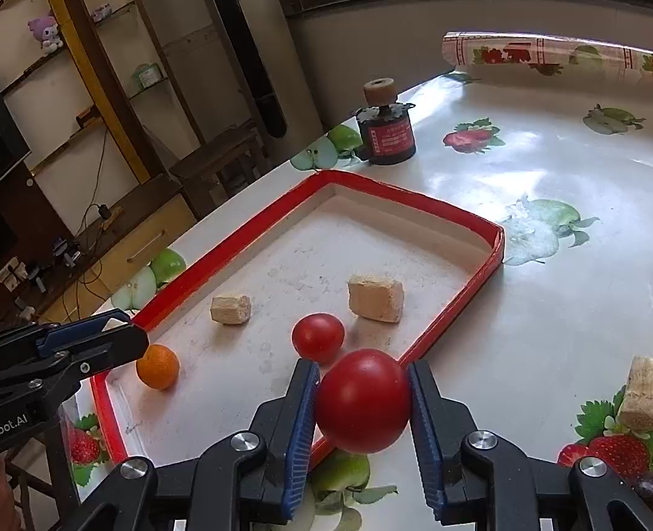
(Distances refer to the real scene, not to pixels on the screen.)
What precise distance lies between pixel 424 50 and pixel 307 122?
2.712 ft

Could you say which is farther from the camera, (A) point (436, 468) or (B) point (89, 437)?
(B) point (89, 437)

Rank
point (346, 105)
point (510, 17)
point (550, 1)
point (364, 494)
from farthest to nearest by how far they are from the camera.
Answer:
point (346, 105)
point (510, 17)
point (550, 1)
point (364, 494)

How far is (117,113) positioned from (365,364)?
2102mm

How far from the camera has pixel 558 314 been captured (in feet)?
0.69

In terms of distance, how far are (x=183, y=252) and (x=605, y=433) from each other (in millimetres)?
396

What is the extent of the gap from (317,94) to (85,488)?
2.29 meters

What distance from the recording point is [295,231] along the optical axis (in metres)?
0.36

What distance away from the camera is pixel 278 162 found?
2135 millimetres

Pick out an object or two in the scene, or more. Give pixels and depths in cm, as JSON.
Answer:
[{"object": "fruit-print glossy tablecloth", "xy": [564, 293], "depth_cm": 21.8}, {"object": "round red tomato", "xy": [364, 401], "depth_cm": 10.0}]

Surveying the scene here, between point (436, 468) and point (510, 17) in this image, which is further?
point (510, 17)

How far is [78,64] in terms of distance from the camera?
1418 mm

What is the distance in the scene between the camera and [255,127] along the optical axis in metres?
2.10

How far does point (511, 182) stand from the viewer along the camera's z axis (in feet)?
1.05

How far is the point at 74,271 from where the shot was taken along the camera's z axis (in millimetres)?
1506

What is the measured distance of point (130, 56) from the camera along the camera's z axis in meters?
1.59

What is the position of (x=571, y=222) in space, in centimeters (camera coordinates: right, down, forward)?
(19.9, -3.7, 25.8)

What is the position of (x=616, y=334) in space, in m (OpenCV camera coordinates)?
(0.181, 0.043, 0.182)
